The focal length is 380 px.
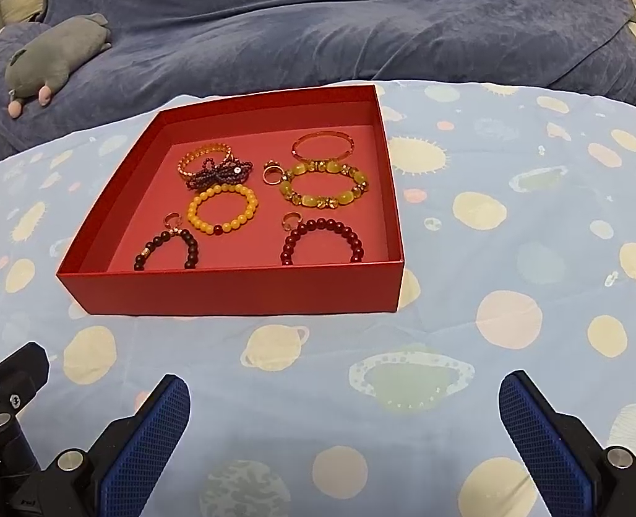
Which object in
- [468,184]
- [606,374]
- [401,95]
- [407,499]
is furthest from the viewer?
[401,95]

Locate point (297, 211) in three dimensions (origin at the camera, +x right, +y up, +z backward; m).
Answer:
(-0.017, 0.038, -0.313)

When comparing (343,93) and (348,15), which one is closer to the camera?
(343,93)

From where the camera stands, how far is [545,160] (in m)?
0.338

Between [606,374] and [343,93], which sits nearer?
[606,374]

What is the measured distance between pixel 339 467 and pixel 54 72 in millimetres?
1225

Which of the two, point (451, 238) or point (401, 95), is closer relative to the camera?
point (451, 238)

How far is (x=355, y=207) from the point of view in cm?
31.3

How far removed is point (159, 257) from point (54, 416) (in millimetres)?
156

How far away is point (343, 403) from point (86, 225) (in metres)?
0.238

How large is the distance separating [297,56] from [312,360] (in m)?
0.798

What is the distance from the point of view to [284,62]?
823 mm

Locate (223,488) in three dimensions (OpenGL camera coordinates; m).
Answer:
(-0.054, -0.126, -0.181)

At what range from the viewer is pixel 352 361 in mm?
225

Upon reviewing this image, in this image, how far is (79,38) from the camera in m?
0.918

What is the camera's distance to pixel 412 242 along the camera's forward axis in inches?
11.11

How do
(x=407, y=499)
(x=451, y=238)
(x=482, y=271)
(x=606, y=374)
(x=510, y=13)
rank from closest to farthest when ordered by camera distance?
(x=407, y=499) → (x=606, y=374) → (x=482, y=271) → (x=451, y=238) → (x=510, y=13)

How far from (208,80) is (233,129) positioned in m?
0.547

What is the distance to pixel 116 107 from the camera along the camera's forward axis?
85.8cm

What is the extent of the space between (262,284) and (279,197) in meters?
0.127

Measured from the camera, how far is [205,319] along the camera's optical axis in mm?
257

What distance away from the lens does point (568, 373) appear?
19.6cm

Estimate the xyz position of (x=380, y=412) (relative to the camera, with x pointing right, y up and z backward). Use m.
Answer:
(0.035, -0.087, -0.202)
